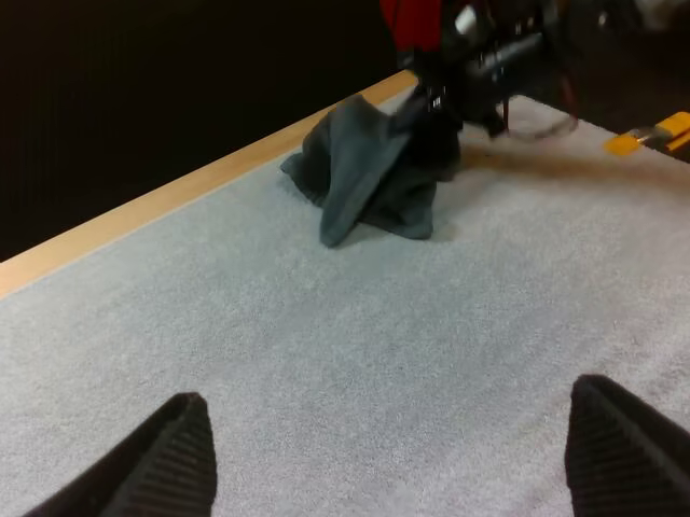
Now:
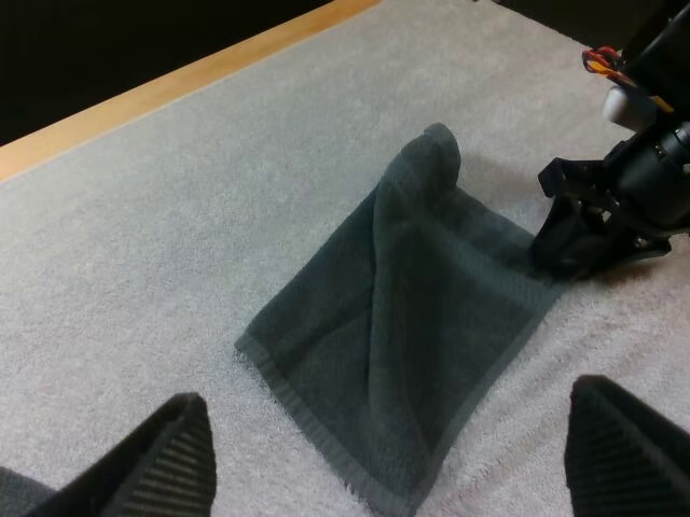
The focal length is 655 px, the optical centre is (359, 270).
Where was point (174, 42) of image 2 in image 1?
[204, 139]
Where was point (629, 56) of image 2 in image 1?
moved
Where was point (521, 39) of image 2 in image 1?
[534, 123]
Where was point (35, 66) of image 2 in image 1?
[74, 165]
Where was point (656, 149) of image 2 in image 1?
moved
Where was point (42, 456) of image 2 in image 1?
out of view
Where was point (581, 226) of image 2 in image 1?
moved
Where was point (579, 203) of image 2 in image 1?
moved
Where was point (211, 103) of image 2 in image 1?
[240, 195]
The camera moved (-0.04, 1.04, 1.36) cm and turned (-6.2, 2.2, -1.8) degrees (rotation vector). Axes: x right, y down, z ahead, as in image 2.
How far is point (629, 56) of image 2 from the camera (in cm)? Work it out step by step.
Same point in image 1: it moved, so can't triangulate
Depth by eye ≈ 38.7 cm
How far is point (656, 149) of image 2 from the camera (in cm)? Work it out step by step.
Same point in image 1: it moved, so can't triangulate
Depth by eye ≈ 41.3 cm
